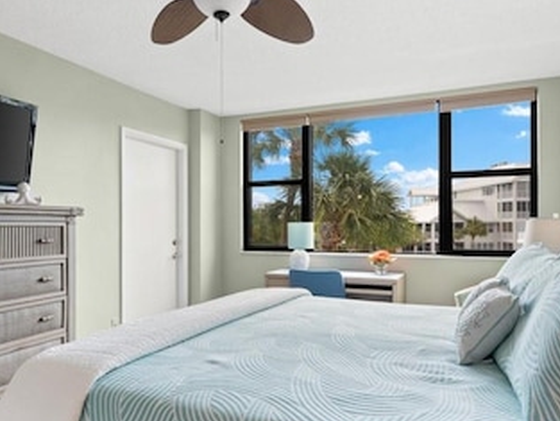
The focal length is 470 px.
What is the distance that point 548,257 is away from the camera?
1701 millimetres

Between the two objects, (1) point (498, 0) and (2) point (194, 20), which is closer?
(2) point (194, 20)

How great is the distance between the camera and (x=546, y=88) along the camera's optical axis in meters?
4.02

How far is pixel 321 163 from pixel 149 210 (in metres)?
1.80

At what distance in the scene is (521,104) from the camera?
4236mm

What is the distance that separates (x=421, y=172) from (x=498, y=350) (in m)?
3.29

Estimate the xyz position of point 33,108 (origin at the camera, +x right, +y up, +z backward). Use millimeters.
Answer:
(-1521, 623, -2890)

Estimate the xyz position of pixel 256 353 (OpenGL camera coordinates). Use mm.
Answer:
(-77, -465, -1516)

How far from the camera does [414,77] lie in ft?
12.9

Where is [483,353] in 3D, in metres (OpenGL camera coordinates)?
(0.61, -0.43, -1.43)

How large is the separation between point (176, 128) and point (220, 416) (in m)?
3.96

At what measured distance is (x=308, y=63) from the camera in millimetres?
3566

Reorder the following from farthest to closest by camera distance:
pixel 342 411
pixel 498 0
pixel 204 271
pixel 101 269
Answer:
pixel 204 271
pixel 101 269
pixel 498 0
pixel 342 411

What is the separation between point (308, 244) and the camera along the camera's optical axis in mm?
4509

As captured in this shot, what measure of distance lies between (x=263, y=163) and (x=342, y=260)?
1360 millimetres

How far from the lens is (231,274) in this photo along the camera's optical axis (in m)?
5.13

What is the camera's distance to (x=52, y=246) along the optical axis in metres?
2.60

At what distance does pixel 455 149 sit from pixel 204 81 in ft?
7.69

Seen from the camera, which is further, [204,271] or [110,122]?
[204,271]

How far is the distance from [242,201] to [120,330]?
3.58 meters

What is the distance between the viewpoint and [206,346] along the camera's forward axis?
159 centimetres

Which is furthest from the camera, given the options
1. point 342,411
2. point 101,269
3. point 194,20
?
point 101,269
